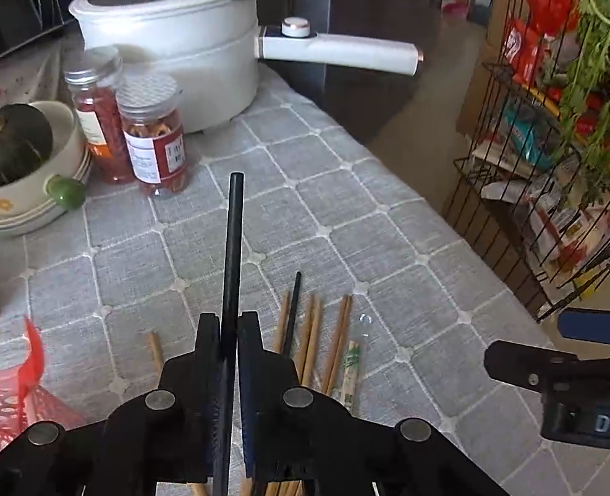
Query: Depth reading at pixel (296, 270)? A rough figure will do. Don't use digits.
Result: Three hundred forty-two millimetres.
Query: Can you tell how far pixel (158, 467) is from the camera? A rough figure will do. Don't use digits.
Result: Sixty-five millimetres.
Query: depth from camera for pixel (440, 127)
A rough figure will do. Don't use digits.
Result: One thousand one hundred nine millimetres.
